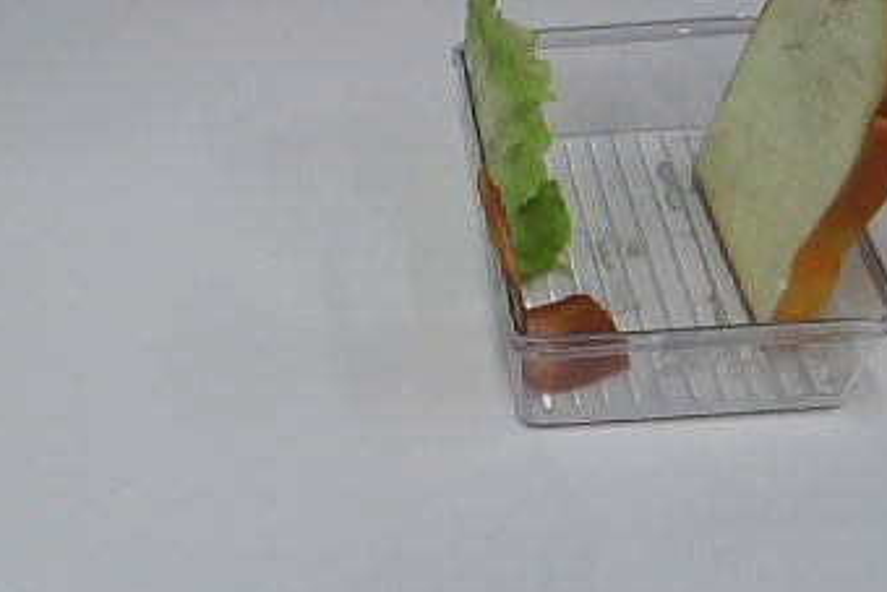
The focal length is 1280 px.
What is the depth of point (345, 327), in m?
0.512
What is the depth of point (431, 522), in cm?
44.7
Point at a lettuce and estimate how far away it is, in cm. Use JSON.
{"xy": [512, 87], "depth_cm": 48.1}
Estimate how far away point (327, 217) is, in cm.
55.6
